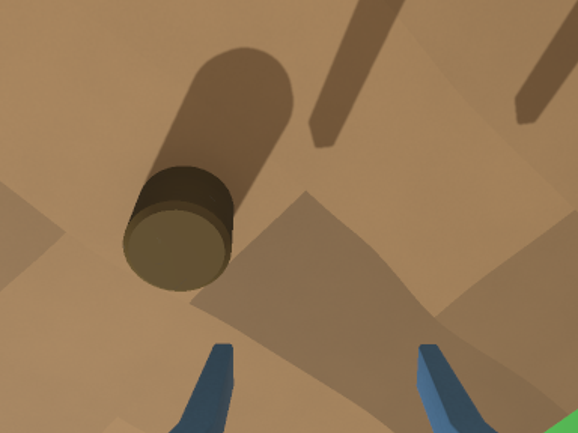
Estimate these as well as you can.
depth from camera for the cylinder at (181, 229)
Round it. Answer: 13 centimeters
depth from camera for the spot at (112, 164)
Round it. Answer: 14 centimeters
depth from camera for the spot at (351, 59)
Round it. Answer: 13 centimeters
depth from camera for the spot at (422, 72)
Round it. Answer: 13 centimeters
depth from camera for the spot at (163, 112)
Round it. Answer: 13 centimeters
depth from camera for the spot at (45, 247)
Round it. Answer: 15 centimeters
